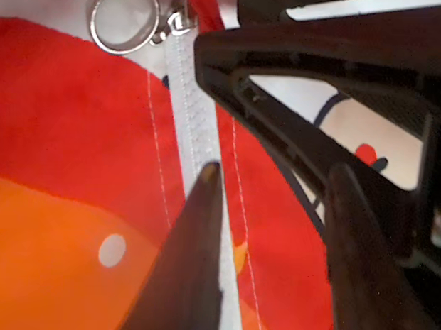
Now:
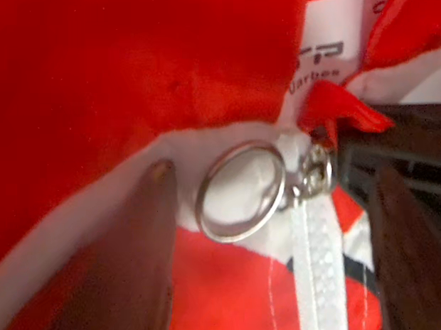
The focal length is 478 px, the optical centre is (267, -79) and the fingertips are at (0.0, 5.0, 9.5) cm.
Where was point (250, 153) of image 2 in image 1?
out of view
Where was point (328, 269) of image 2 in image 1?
[197, 90]
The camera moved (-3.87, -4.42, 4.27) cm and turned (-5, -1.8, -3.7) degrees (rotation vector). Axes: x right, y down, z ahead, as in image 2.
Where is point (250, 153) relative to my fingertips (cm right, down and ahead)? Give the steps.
Match in image 1: out of view, so can't triangulate
Depth ≈ 10.0 cm
Right of the camera ≈ -0.4 cm
Down from the camera ≈ 4.5 cm
Offset = (right, down, depth) - fingertips = (-0.4, 4.5, 10.0) - (0.0, 5.0, 9.5) = (-0.4, -0.5, 0.5) cm
If I closed now, would that point be between the fingertips? maybe
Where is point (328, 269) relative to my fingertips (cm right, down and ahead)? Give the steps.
Match in image 1: (197, 90)
Lens distortion: small
With the camera's turn undone = (197, 90) rotated by (5, 1.8, 3.7) degrees = (205, 40)
Disparity in y = 40 - 269 = -229 px
Pixels from centre = 40 - (-79) = 119 px
Depth = (focal length × move down - pixels from centre × move ahead) / disparity = (478 × (-4.42) - 119 × 4.27) / (-229) = (-2112.76 - 508.13) / (-229) = -2620.89 / (-229) = 11.4 cm
Right of the camera ≈ 1.4 cm
Down from the camera ≈ 7.8 cm
Offset = (right, down, depth) - fingertips = (1.4, 7.8, 11.4) - (0.0, 5.0, 9.5) = (1.4, 2.8, 1.9) cm
If I closed now, would that point be between the fingertips? no
